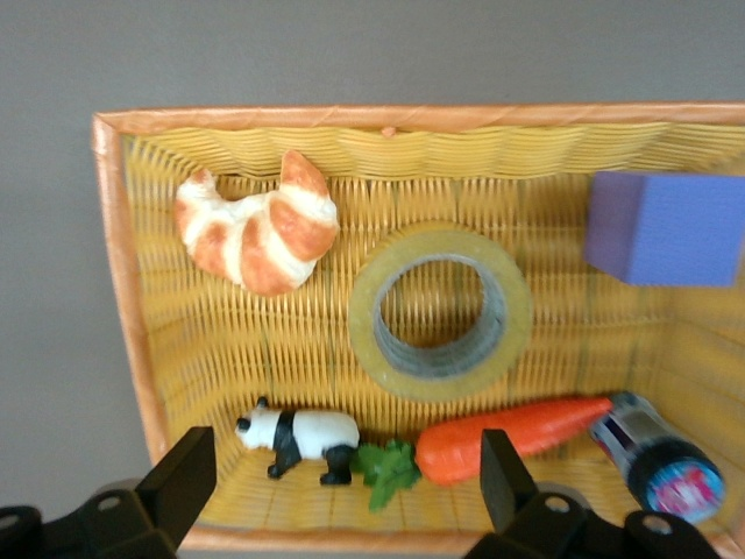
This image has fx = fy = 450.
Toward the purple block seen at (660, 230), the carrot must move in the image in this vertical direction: up.
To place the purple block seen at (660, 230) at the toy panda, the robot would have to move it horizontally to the left in the image.
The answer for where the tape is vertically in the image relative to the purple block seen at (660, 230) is down.
